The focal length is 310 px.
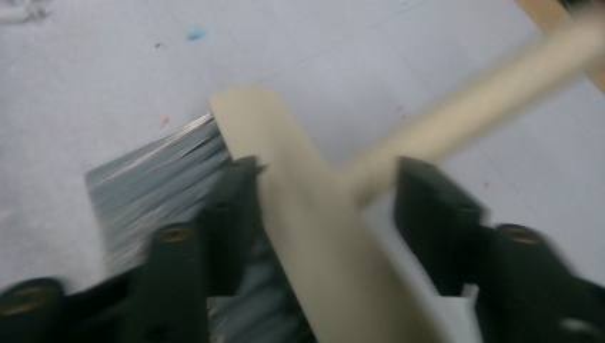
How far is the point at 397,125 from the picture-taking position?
0.671ft

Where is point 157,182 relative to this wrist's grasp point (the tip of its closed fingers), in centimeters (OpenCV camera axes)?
(-8.1, -0.1, 4.2)

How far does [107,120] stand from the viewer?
0.158m

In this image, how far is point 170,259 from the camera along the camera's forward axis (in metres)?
0.062

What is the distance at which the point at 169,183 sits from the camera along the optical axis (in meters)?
0.155

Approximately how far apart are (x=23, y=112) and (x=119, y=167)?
2.06 inches

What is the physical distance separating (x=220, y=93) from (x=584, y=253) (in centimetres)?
25.9

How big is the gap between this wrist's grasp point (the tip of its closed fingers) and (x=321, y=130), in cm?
8.3

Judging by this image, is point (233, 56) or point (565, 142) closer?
point (233, 56)

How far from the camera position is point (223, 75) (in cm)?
18.3

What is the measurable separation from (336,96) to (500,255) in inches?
5.97

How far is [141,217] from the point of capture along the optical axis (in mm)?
148

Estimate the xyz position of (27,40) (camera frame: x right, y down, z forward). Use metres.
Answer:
(-0.143, -0.068, 0.161)

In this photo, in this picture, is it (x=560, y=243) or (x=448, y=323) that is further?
(x=560, y=243)

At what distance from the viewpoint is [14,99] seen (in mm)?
150

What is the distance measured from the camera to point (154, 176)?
155 millimetres

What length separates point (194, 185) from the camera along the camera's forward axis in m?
0.157

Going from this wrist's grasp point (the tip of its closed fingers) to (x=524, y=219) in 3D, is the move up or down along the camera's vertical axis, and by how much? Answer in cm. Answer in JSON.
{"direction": "down", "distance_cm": 2.6}

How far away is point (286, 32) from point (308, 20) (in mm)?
21

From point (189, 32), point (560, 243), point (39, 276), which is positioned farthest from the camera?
point (560, 243)

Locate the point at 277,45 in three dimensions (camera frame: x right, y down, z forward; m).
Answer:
(-0.016, -0.082, 0.200)

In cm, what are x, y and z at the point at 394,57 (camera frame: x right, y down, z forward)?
(6.7, -8.1, 22.3)

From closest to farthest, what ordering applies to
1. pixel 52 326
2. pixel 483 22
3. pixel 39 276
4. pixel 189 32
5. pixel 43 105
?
pixel 52 326, pixel 39 276, pixel 43 105, pixel 189 32, pixel 483 22

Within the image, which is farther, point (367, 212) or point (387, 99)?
point (387, 99)

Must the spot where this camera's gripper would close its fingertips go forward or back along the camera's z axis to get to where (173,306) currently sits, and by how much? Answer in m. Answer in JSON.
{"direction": "back", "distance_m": 0.061}

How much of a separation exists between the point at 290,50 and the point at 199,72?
0.060 meters

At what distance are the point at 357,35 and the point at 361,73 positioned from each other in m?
0.033
